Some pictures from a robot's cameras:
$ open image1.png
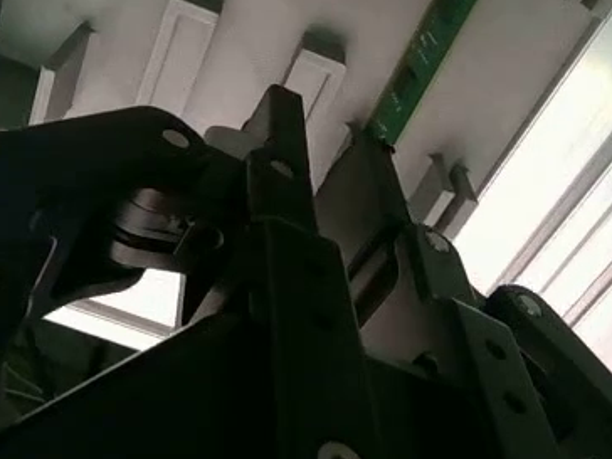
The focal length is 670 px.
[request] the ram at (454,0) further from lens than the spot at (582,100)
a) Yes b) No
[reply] b)
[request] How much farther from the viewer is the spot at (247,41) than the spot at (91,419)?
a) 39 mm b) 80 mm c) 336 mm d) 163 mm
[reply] d)
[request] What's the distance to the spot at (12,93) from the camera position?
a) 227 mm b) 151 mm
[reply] a)
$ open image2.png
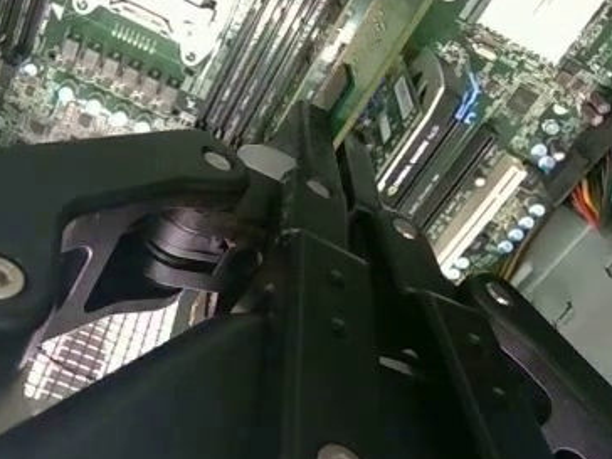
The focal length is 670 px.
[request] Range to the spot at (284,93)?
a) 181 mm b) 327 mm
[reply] b)
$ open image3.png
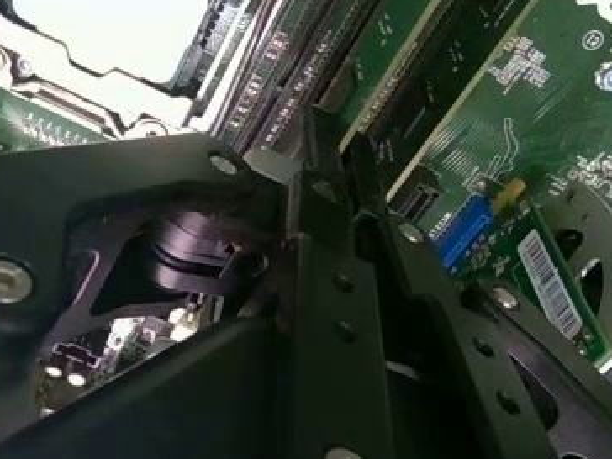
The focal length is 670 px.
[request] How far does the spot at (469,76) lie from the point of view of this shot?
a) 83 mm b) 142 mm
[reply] b)
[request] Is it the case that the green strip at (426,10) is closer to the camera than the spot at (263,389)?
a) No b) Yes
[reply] a)
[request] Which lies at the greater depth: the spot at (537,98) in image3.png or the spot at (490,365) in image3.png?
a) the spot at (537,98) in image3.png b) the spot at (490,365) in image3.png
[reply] a)
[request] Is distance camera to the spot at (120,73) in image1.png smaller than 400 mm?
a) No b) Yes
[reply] b)
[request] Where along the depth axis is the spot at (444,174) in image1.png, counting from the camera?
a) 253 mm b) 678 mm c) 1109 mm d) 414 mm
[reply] a)
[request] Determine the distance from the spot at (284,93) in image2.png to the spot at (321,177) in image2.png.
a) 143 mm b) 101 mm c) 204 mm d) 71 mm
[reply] c)
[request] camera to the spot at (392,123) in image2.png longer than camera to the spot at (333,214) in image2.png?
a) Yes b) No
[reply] a)
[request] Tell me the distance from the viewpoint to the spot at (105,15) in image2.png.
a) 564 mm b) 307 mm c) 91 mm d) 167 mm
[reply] b)
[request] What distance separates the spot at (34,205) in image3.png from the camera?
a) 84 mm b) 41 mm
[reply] a)
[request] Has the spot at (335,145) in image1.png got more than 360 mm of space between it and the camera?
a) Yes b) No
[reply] b)
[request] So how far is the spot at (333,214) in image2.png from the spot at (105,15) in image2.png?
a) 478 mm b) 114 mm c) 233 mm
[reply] c)
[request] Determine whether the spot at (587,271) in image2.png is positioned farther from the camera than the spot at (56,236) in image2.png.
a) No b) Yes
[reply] b)
